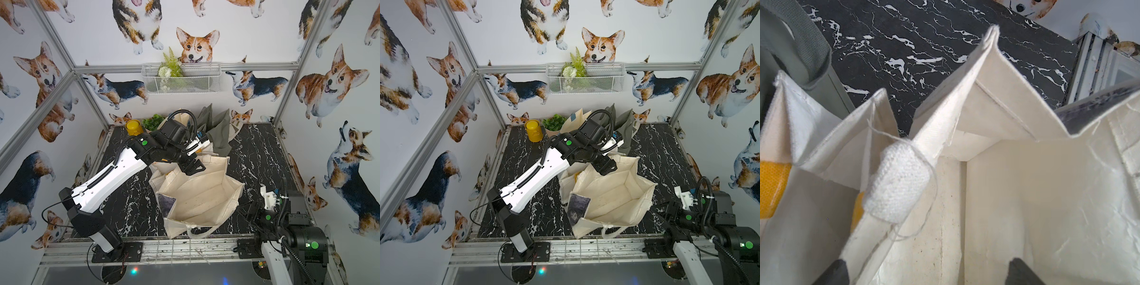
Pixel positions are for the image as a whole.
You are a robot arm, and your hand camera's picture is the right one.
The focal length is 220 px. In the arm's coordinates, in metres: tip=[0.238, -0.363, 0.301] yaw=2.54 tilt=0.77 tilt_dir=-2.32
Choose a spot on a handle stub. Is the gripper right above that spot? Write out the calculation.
Handle stub: pixel (898, 187)
Where the gripper would land: (907, 233)
Gap right in the picture ≈ -0.015 m
Gap up in the picture ≈ 0.034 m
Picture right, in the arm's axes = (cos(yaw), sin(yaw)) = (cos(2.54), sin(2.54)) = (-0.824, 0.566)
Picture up, in the arm's axes = (-sin(yaw), cos(yaw)) = (-0.566, -0.824)
Move = gap right × picture right + gap up × picture up = -0.015 × (-0.824, 0.566) + 0.034 × (-0.566, -0.824) = (-0.007, -0.037) m
New position = tip + move = (0.238, -0.363) + (-0.007, -0.037) = (0.231, -0.400) m
Distance to move = √((-0.007)² + (-0.037)²) = 0.038 m
Lined up (within 0.02 m)? 0.038 ≥ 0.02, so no
